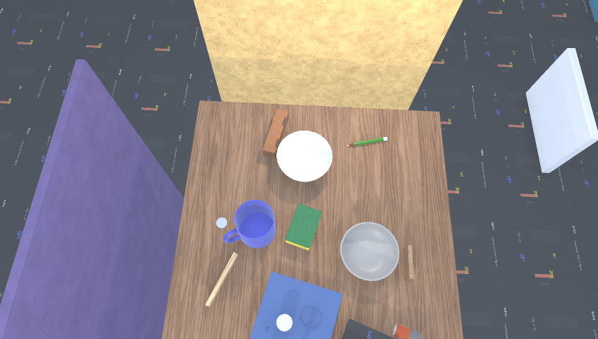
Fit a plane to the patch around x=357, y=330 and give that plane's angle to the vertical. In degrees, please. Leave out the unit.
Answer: 90
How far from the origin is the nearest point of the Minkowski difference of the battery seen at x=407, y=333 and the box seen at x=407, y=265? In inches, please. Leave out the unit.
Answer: 3.5
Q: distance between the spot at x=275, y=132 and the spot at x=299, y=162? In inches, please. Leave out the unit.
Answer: 3.6
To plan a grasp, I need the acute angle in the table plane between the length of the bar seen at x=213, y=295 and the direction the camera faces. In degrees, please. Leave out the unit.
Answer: 23
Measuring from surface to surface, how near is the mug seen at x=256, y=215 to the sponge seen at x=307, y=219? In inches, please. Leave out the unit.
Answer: 1.0
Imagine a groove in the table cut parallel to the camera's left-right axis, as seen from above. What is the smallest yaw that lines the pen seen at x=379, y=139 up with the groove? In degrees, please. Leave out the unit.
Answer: 11
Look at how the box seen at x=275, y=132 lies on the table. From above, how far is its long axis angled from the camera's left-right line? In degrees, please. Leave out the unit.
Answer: 75
